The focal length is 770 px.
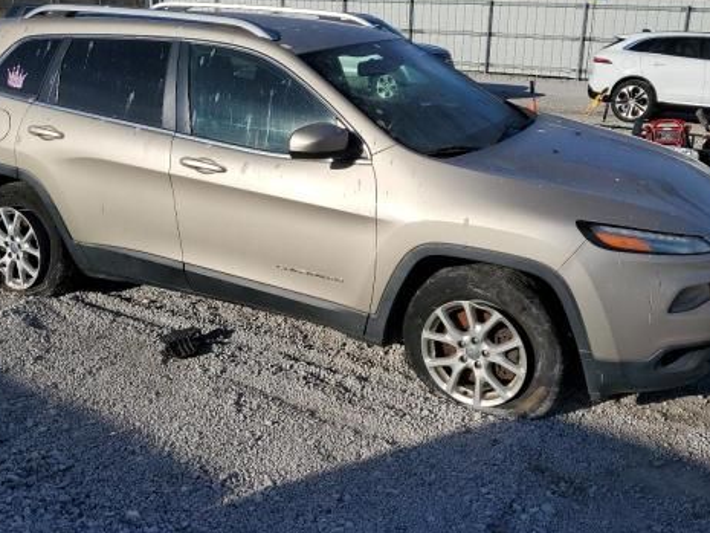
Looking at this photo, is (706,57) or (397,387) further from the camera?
(706,57)

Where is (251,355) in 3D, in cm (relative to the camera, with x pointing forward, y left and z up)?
(429, 57, -49)

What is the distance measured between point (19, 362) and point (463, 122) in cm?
268

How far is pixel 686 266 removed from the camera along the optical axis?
129 inches

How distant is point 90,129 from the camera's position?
171 inches

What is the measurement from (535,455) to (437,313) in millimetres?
768

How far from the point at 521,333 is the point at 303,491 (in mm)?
1187

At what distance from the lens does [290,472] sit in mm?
3250

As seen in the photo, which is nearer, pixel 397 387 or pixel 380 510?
pixel 380 510

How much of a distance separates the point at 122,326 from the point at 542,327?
8.22 ft

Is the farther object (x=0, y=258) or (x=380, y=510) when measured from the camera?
(x=0, y=258)

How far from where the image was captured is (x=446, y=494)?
10.2 ft

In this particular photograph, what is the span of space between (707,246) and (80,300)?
366 cm

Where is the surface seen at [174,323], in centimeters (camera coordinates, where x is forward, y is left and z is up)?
(467, 108, -34)

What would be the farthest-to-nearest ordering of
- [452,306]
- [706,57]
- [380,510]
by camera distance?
[706,57], [452,306], [380,510]

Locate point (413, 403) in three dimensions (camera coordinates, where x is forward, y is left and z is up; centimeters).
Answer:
(379, -28, -67)

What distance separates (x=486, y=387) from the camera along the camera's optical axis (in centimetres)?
366

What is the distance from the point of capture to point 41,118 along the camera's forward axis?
454cm

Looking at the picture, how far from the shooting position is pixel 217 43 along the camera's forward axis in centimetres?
406

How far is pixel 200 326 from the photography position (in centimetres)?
464

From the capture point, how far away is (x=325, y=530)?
2.90 metres

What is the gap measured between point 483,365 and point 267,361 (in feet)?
4.03

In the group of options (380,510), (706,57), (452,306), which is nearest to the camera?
(380,510)
